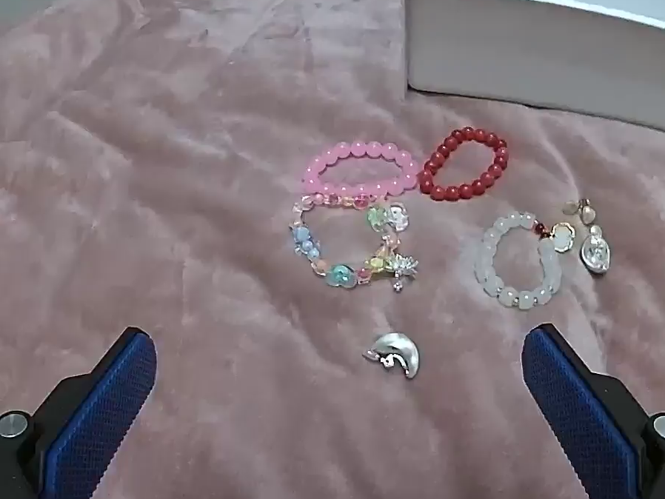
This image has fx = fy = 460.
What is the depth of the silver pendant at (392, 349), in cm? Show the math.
True span ≈ 2.5 cm
Opposite edges: (375, 341), (419, 363)
Span in the image = √((419 − 375)² + (363 − 341)²) = 49 px
Distance = focal length × true span ÷ span in the image = 460 × 2.5 ÷ 49 = 23.5 cm
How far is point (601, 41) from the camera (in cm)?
28.5
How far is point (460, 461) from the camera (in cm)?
17.1
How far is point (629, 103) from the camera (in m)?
0.314
